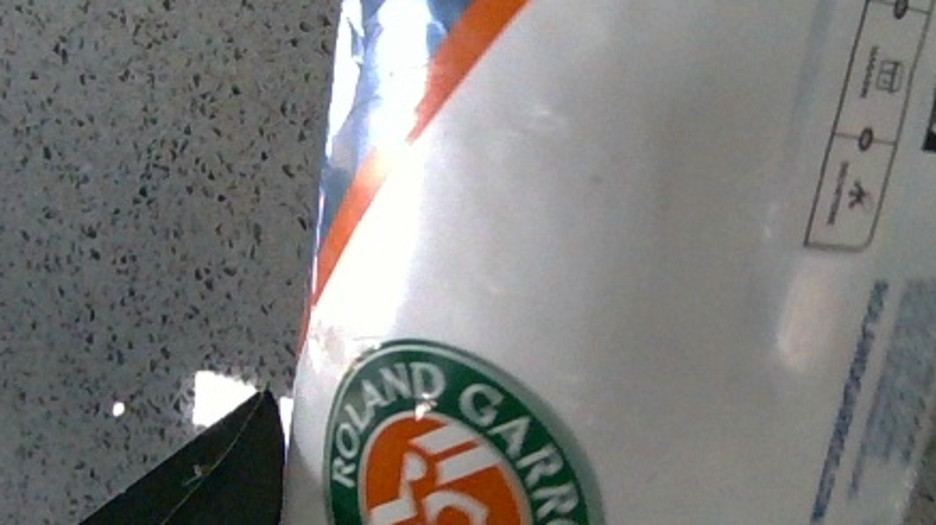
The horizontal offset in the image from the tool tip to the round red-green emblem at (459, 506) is 17 mm left.
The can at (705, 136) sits 44 mm from the gripper's fingertips.
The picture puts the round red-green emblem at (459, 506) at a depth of 77 mm.
